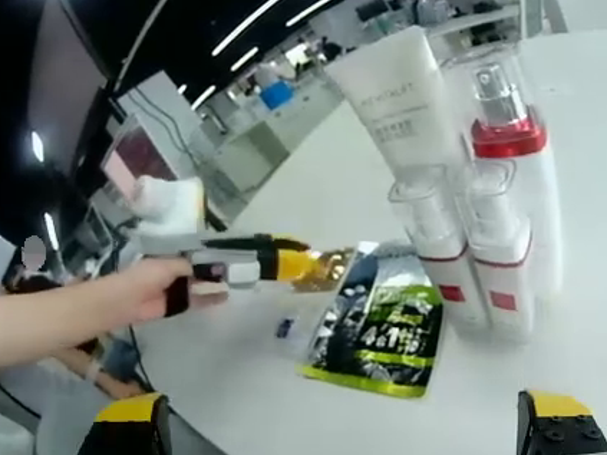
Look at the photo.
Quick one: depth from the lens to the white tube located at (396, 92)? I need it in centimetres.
13.5 centimetres
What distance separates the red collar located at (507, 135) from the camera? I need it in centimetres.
11.0 centimetres
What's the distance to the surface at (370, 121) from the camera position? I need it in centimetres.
15.7 centimetres
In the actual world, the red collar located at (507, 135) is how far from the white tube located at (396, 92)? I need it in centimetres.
5.7 centimetres
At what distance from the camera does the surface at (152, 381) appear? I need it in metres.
0.421 metres
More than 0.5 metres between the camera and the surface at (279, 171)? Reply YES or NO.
YES
